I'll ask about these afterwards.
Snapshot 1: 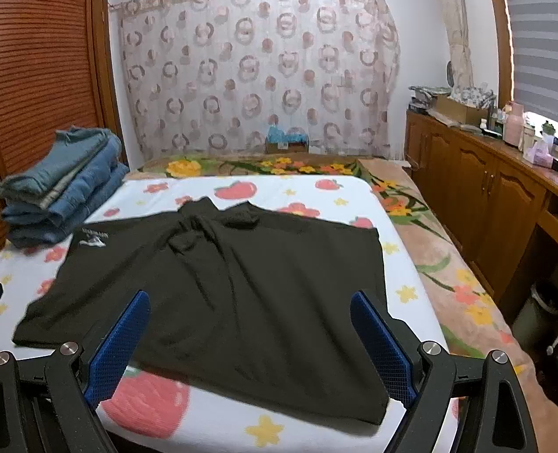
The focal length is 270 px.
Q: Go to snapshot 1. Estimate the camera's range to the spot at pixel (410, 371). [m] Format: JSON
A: {"result_m": 0.07}
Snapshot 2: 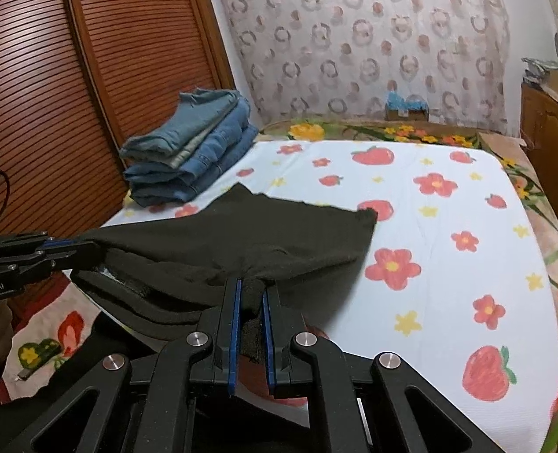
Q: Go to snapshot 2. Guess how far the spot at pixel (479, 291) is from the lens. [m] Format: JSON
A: {"result_m": 0.21}
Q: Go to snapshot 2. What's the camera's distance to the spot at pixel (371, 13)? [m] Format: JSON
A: {"result_m": 1.48}
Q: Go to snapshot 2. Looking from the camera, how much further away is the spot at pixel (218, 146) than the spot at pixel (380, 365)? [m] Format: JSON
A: {"result_m": 0.41}
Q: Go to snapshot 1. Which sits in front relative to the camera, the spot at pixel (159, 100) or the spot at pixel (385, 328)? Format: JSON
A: {"result": "spot at pixel (385, 328)"}
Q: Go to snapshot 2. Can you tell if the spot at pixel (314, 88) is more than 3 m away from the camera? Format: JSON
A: {"result": false}
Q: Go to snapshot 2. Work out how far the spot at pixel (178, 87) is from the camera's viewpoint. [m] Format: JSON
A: {"result_m": 1.10}
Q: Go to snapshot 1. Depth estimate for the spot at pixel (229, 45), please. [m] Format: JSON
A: {"result_m": 1.79}
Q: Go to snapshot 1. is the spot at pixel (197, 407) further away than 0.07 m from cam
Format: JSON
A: {"result": true}
